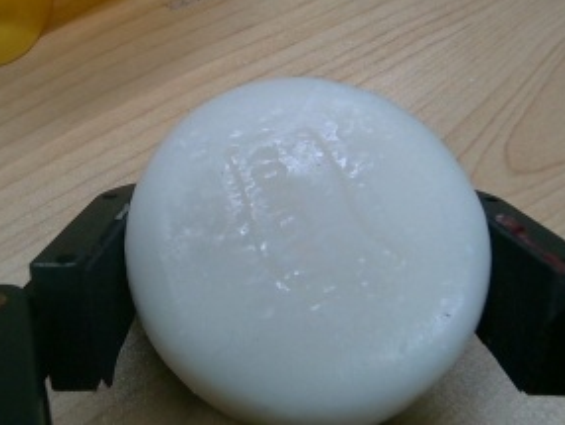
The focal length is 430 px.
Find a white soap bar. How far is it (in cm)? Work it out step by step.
Position in the image: (307, 240)
Edge pixels: (127, 252), (488, 252)
Apparent span = 488 - 127 = 361 px
Actual span ≈ 6.1 cm
Depth = focal length × actual span / apparent span = 430 × 6.1 / 361 = 7.3 cm
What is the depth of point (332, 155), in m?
0.075
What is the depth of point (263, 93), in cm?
8.2
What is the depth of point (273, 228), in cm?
7.0
